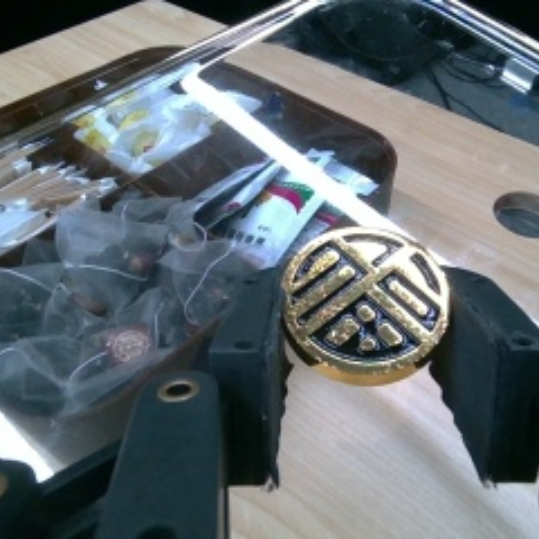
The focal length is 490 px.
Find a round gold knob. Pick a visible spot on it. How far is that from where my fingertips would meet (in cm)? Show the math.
Where the fingertips would meet: at (356, 297), depth ≈ 11.2 cm
Round gold knob: at (362, 277), depth ≈ 9.5 cm
Ahead = object depth − fingertip depth = 9.5 − 11.2 = -1.7 cm
Right of the fingertips ≈ 0.0 cm
Down from the fingertips ≈ -0.5 cm
Distance = √(ahead² + right² + down²) = √((-1.7)² + 0.0² + (-0.5)²) = 1.8 cm
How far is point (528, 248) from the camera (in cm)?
33.6
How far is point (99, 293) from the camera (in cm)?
25.2
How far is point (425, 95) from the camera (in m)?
1.669
